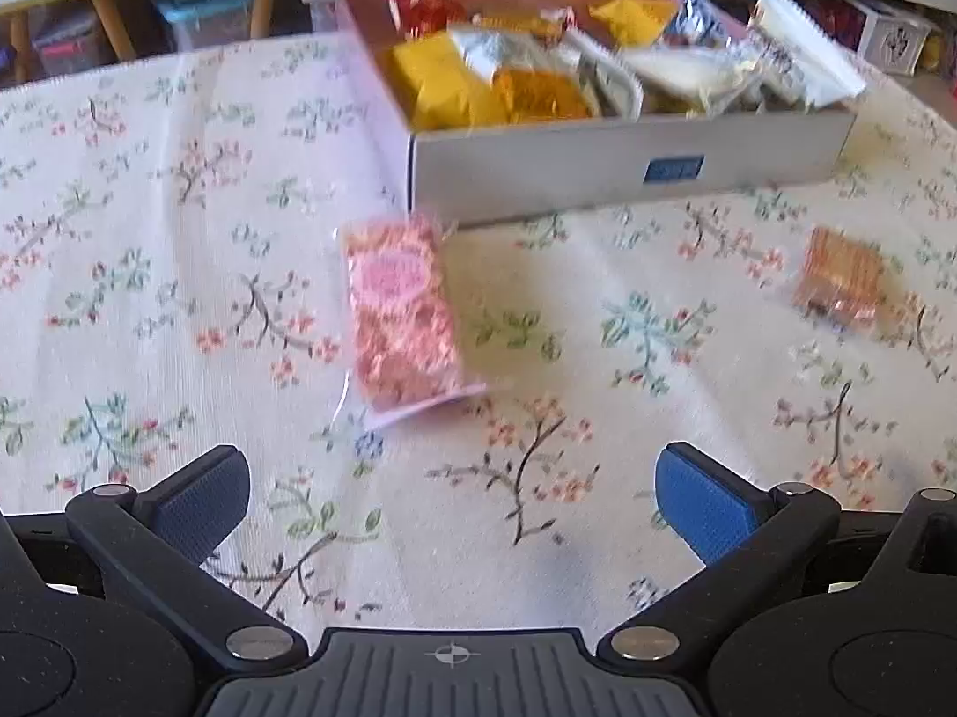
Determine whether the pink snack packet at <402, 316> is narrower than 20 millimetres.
no

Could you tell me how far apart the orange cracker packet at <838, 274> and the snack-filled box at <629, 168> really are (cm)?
10.5 centimetres

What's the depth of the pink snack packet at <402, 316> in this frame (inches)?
8.5 inches

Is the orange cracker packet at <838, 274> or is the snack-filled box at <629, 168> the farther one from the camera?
the snack-filled box

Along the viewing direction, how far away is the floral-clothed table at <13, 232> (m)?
0.276 metres

